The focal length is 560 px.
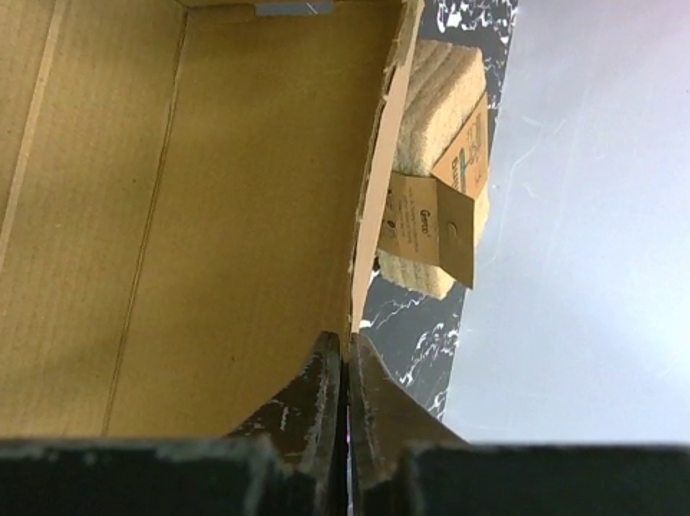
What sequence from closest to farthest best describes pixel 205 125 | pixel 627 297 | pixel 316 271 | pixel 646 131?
pixel 316 271, pixel 205 125, pixel 646 131, pixel 627 297

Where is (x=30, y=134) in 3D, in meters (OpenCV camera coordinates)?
(-0.098, -0.039, 0.176)

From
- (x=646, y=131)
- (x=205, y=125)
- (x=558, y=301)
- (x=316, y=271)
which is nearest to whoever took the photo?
(x=316, y=271)

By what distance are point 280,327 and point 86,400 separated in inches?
3.08

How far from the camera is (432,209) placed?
34.7 centimetres

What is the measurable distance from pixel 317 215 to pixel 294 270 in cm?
2.0

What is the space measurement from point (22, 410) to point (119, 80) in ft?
0.382

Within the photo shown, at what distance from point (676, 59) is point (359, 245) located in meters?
0.523

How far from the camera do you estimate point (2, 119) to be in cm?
16.8

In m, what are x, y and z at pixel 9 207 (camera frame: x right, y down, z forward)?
(-0.104, -0.016, 0.175)

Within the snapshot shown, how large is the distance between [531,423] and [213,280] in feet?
1.915

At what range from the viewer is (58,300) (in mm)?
192

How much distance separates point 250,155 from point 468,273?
19.4cm

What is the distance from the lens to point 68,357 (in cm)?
19.7

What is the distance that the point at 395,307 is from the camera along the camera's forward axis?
47.4 centimetres

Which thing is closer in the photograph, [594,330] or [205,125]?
[205,125]

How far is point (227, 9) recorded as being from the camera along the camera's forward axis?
204 millimetres

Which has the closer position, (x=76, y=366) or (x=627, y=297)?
(x=76, y=366)

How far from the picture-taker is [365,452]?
73mm

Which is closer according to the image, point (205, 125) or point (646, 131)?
point (205, 125)

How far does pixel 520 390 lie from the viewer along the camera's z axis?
2.221 feet

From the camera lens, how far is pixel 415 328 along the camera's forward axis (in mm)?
536

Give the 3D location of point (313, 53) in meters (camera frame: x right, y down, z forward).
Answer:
(-0.011, -0.071, 0.196)
